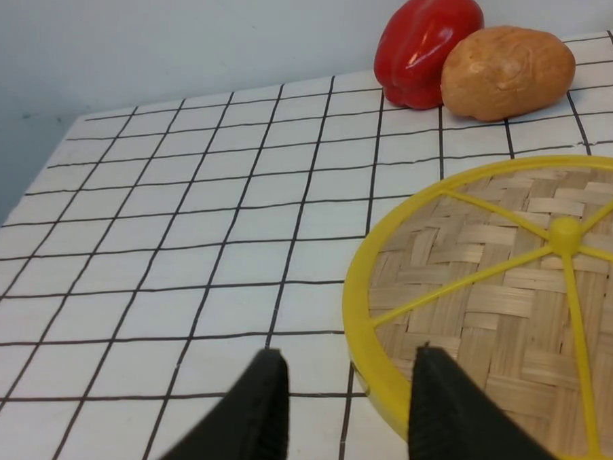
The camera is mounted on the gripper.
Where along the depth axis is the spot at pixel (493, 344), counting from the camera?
~264 millimeters.
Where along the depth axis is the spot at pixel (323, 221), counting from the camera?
~400 millimeters.
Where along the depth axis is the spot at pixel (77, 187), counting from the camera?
~501 millimeters.
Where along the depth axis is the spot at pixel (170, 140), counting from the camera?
~532 millimeters.
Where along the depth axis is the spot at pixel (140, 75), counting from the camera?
~589 millimeters.
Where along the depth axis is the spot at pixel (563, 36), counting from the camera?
~523 millimeters.
